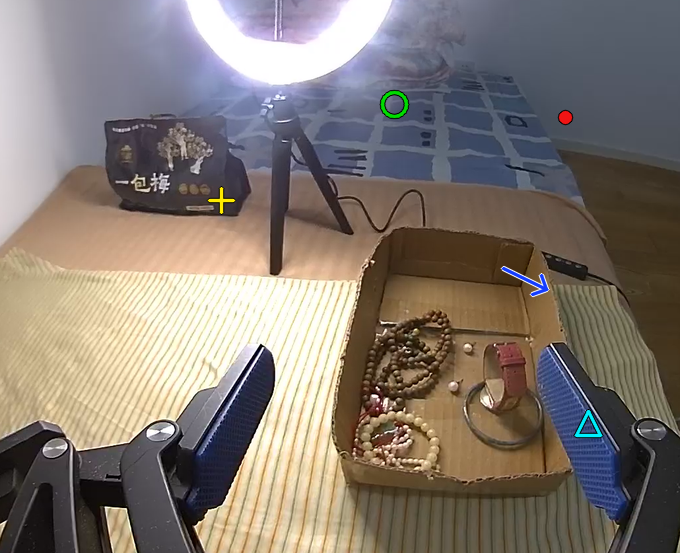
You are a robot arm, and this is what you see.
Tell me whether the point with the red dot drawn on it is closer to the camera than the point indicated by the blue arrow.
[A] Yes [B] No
[B]

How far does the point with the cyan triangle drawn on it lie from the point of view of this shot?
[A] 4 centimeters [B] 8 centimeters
[B]

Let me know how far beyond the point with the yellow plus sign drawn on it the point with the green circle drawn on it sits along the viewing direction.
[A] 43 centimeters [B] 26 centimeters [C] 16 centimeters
[A]

